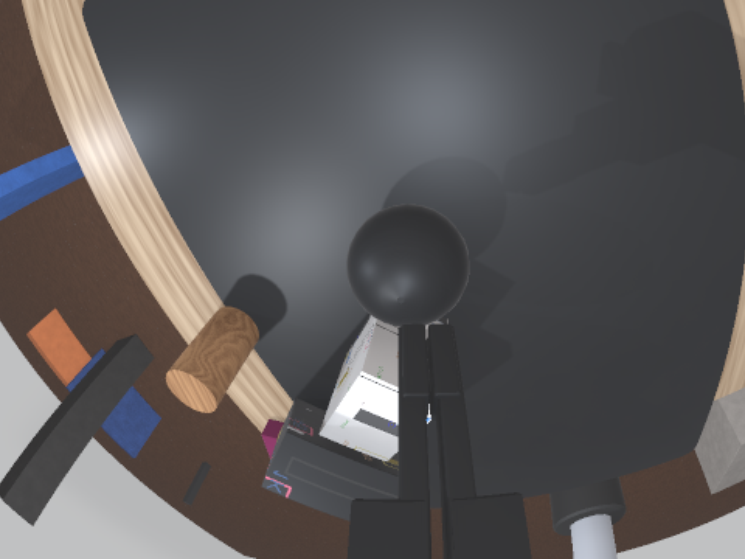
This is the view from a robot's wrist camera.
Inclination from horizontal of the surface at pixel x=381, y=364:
90°
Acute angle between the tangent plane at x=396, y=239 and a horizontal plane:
50°
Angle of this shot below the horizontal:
57°
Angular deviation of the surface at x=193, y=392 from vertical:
90°
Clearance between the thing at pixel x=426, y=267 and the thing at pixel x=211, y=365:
10 cm
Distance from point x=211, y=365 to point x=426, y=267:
14 cm
